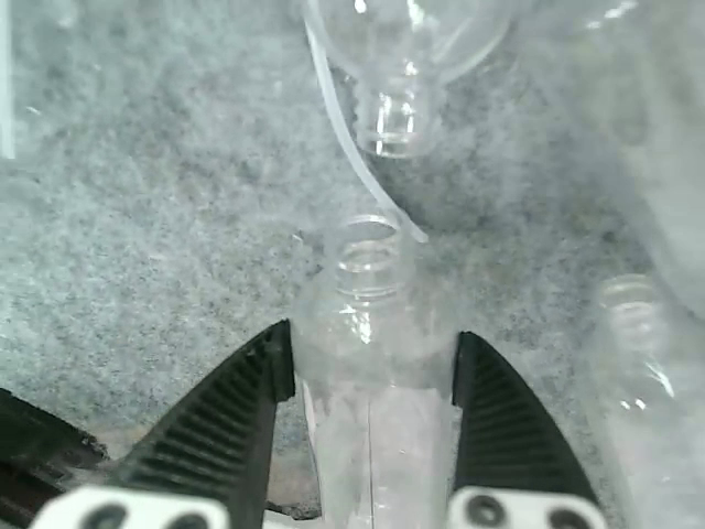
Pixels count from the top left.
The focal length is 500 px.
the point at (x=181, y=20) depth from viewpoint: 4.7 inches
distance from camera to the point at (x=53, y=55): 5.0 inches
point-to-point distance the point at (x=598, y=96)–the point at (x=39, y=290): 7.1 inches
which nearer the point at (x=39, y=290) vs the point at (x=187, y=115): the point at (x=187, y=115)
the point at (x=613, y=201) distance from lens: 5.5 inches
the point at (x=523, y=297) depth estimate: 6.3 inches
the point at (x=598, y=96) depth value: 4.9 inches
